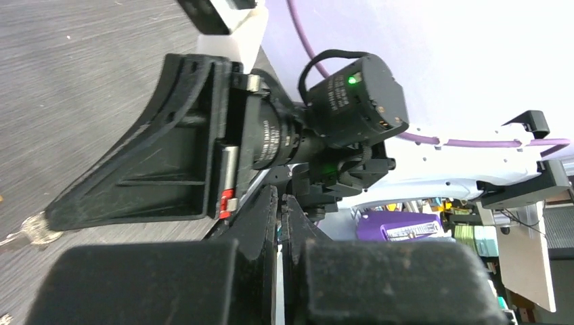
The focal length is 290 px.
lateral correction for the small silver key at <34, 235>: left 12.3 cm
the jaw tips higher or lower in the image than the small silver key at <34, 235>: higher
